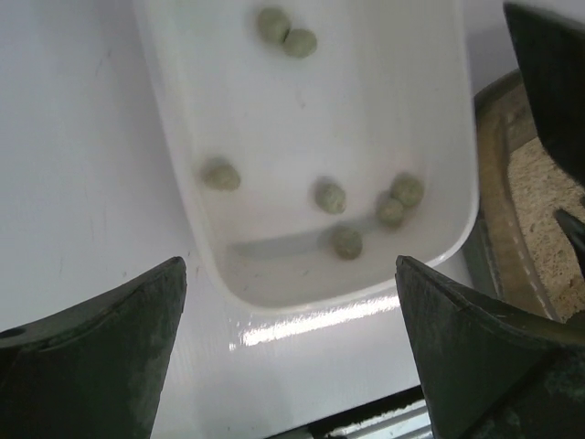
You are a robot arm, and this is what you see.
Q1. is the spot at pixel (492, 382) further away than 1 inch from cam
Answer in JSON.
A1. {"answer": true}

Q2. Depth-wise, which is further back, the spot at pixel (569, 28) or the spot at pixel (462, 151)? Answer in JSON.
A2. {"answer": "spot at pixel (462, 151)"}

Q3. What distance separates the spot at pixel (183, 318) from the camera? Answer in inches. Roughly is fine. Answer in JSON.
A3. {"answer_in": 14}

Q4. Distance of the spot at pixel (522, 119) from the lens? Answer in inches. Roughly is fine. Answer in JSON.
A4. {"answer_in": 15}

